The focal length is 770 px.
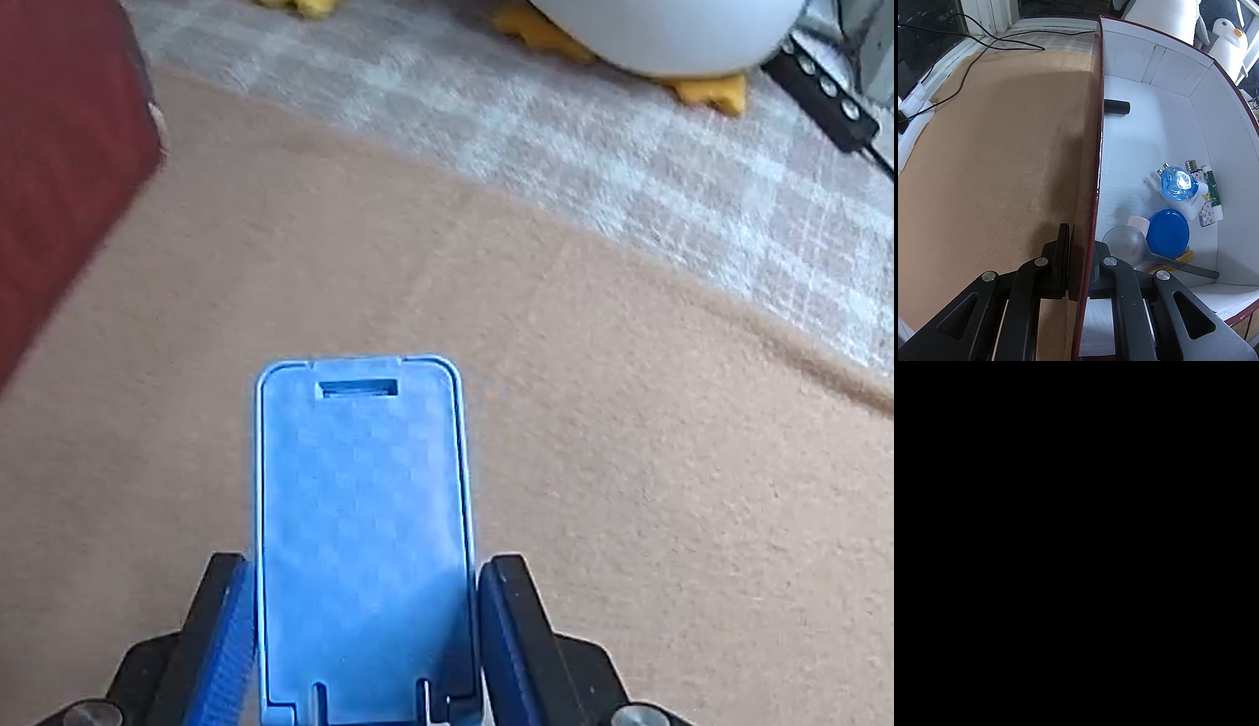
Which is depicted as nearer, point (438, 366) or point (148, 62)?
point (438, 366)

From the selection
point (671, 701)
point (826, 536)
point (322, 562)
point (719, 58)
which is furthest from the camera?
point (719, 58)

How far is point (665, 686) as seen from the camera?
0.601 ft

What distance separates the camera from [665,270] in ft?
0.795

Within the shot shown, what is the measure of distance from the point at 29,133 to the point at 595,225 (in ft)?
0.583

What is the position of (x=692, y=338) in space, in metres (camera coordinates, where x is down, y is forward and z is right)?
(-0.008, 0.232, 0.077)

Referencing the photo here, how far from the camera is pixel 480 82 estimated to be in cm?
28.1

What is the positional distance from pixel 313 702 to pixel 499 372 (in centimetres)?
12.7

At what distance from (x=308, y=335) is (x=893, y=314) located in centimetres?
20.4

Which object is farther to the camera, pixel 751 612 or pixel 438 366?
pixel 751 612

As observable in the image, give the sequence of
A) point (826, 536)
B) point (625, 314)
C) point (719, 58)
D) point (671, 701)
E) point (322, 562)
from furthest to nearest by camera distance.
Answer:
1. point (719, 58)
2. point (625, 314)
3. point (826, 536)
4. point (671, 701)
5. point (322, 562)

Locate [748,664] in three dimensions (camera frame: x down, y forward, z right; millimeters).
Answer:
(80, 187, 83)

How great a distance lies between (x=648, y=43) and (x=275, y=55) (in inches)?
5.64

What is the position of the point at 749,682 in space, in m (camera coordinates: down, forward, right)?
(0.085, 0.184, 0.083)

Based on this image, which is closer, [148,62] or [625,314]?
[625,314]

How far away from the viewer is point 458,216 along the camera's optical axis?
248mm

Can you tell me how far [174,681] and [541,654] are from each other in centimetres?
4.5

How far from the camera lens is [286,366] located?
133 mm

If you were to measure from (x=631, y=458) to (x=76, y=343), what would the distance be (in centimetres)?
16.8

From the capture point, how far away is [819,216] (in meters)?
0.264

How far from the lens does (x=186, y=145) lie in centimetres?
25.6

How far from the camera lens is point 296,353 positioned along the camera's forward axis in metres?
0.221

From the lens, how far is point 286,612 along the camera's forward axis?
11.5 cm
